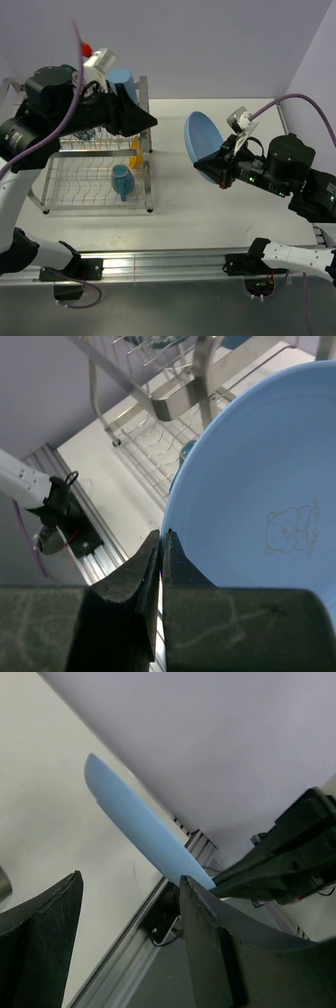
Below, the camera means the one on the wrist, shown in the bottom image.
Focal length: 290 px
Depth-wise, along the approach, the plate @ (135, 833) lies in front of the fingers by 8.0 centimeters.
